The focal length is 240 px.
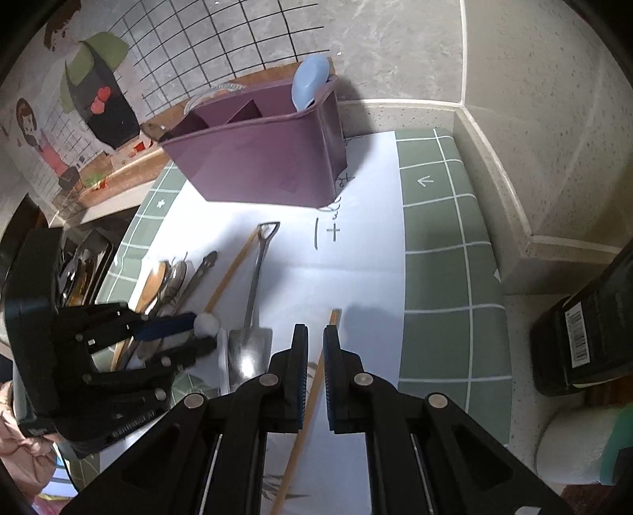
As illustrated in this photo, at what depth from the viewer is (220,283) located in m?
0.21

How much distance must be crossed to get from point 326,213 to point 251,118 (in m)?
0.13

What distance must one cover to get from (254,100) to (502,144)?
0.791ft

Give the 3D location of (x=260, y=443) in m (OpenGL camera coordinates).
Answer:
(-0.015, -0.049, -0.054)

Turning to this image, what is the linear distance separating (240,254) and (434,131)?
0.840 feet

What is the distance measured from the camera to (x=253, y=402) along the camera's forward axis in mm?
67

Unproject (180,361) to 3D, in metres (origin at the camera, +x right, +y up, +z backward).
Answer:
(-0.096, -0.066, -0.146)

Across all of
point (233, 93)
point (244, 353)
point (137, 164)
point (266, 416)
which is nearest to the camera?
point (266, 416)

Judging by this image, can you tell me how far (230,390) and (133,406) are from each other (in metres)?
0.08

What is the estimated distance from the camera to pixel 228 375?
0.17 meters

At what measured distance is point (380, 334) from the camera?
160mm

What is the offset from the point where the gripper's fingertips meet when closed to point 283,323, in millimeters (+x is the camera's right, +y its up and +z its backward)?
(-26, -5, -53)

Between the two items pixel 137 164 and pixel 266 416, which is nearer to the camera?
pixel 266 416

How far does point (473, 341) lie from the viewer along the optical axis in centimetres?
12.8

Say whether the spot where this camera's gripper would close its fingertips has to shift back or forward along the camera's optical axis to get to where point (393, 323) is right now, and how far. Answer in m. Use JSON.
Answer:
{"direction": "forward", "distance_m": 0.032}

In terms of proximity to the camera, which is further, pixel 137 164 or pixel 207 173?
pixel 137 164

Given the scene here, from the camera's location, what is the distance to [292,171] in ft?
0.64

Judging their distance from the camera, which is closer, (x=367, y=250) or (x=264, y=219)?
(x=367, y=250)

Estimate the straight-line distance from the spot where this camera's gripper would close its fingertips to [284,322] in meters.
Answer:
0.06

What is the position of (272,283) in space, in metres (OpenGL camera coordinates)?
(-0.036, -0.012, -0.202)

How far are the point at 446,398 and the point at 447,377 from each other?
7.8 centimetres

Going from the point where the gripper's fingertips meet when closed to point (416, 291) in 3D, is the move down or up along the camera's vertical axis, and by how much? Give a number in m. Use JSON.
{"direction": "up", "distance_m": 0.020}

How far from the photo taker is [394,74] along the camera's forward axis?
0.637 ft

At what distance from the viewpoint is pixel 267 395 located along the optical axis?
0.07 metres

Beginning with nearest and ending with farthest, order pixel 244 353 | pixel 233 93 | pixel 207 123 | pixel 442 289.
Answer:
pixel 442 289, pixel 244 353, pixel 233 93, pixel 207 123

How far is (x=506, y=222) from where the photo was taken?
12.9cm

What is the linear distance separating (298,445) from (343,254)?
15.1cm
